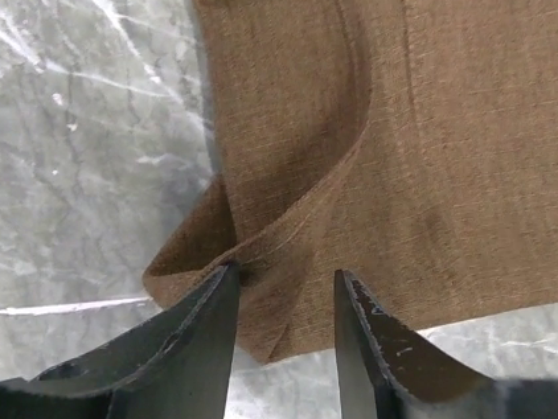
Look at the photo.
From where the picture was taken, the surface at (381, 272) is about 19.8cm away.
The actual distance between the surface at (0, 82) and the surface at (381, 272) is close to 16.1cm.
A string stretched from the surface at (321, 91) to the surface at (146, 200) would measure 7.9cm.
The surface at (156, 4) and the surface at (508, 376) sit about 20.7cm from each other.
